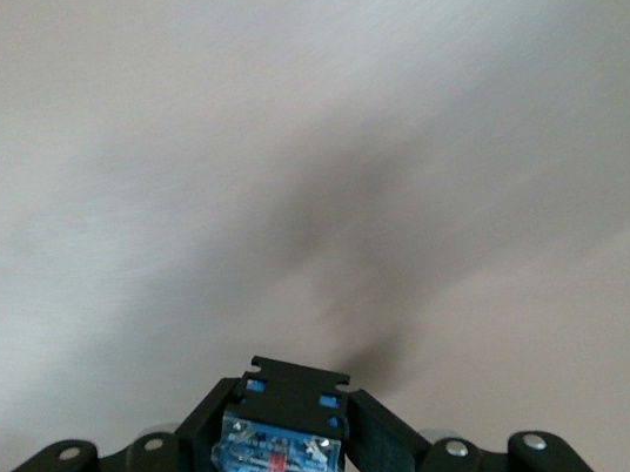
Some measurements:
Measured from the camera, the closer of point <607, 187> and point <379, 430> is point <379, 430>.
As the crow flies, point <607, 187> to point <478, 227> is 5.6 cm.
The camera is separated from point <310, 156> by 18.9 cm.
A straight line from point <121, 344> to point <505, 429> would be 19.4 cm long.
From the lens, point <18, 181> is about 19.6 cm away.
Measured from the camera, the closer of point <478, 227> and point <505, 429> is point <478, 227>.
